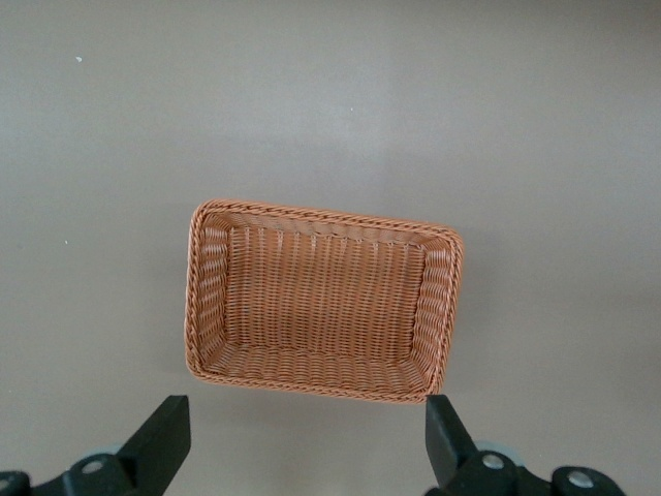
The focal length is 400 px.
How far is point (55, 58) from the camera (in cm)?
52.0
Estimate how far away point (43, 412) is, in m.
0.604
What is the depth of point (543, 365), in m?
0.593
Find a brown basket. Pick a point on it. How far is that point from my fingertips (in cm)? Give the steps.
Where the fingertips would meet: pixel (308, 403), depth ≈ 16.4 cm
Brown basket: pixel (322, 302), depth ≈ 57.3 cm
Ahead = object depth − fingertip depth = 57.3 − 16.4 = 40.9 cm
Right of the fingertips ≈ -0.6 cm
Down from the fingertips ≈ 0.9 cm
Total distance = √(ahead² + right² + down²) = √(40.9² + (-0.6)² + 0.9²) = 40.9 cm
